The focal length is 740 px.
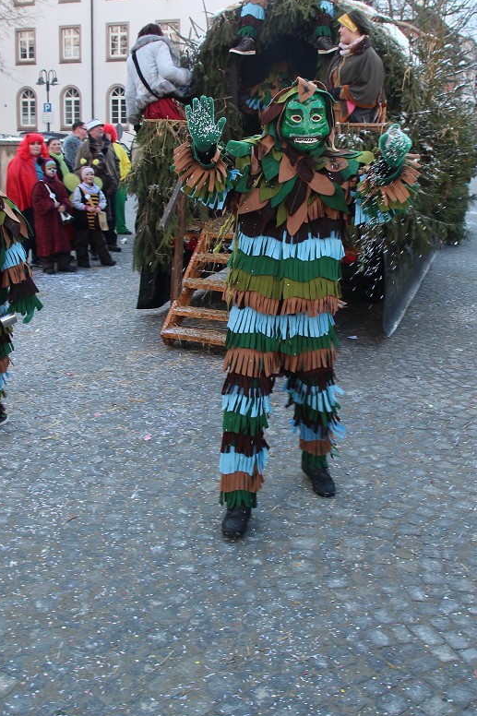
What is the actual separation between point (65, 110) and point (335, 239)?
39355mm

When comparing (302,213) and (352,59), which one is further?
(352,59)

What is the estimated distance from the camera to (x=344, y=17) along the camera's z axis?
20.6 ft

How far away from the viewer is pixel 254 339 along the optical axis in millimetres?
3337

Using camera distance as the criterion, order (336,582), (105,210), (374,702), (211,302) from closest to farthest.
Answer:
(374,702), (336,582), (211,302), (105,210)

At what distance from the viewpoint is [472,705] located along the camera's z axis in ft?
7.97

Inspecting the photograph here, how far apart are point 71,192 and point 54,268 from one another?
1.06 m

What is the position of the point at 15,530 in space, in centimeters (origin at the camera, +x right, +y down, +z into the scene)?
(-102, 79, 343)

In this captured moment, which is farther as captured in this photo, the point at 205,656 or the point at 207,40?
the point at 207,40

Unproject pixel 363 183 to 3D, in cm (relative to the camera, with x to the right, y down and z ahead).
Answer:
(57, -80, 335)

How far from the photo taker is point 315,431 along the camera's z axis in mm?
3700

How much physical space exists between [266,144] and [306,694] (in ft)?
7.28

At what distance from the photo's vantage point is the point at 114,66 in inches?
1489

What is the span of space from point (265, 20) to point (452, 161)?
8.22 ft

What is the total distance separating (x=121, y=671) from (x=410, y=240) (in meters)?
4.84

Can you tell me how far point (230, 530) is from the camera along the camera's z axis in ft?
11.0

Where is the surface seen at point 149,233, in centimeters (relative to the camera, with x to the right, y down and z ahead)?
(-81, -114, 671)

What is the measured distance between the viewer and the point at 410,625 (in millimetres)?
2811

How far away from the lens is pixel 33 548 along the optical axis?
10.8 feet

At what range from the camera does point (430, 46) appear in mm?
8619

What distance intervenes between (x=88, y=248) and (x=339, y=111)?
4404 mm

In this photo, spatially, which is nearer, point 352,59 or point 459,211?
point 352,59

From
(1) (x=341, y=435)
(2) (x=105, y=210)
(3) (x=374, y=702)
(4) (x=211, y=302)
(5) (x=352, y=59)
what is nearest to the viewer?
(3) (x=374, y=702)
